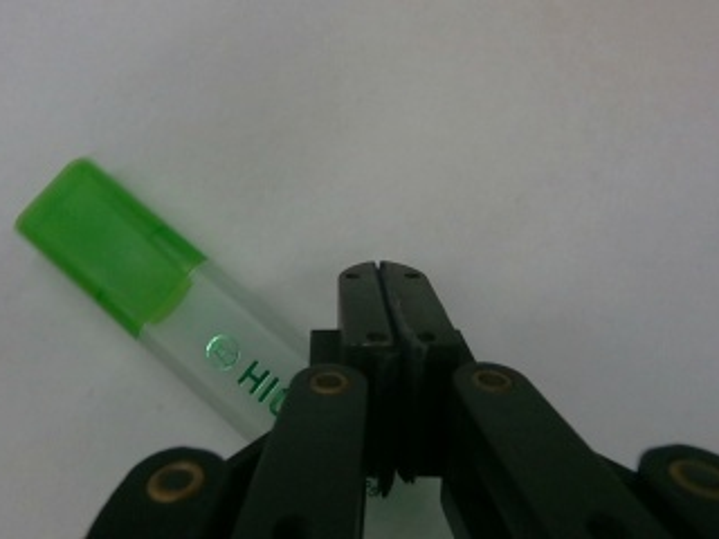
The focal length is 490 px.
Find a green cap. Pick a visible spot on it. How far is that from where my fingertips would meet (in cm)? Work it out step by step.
Where the fingertips would meet: pixel (383, 297), depth ≈ 11.2 cm
Green cap: pixel (106, 241), depth ≈ 12.2 cm
Forward = object depth - fingertip depth = 12.2 - 11.2 = 1.0 cm
Right of the fingertips ≈ -6.8 cm
Down from the fingertips ≈ -1.4 cm
Distance = √(forward² + right² + down²) = √(1.0² + (-6.8)² + (-1.4)²) = 7.0 cm
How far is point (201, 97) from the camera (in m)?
0.132
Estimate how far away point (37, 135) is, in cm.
12.9
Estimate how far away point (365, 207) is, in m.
0.127
